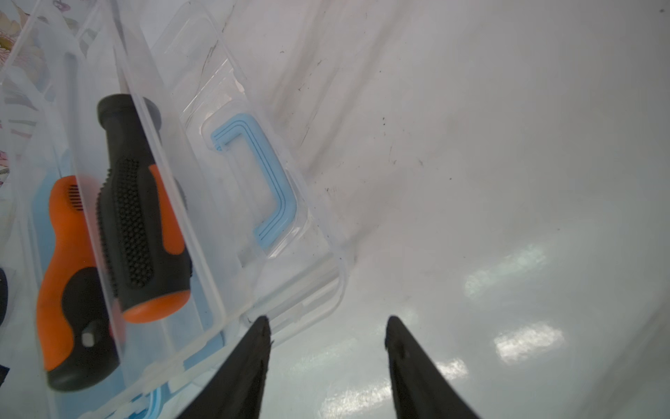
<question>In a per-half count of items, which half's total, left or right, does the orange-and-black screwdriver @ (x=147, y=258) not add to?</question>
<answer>right</answer>
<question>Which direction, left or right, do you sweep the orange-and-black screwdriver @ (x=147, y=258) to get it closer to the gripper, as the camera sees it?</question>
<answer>right</answer>
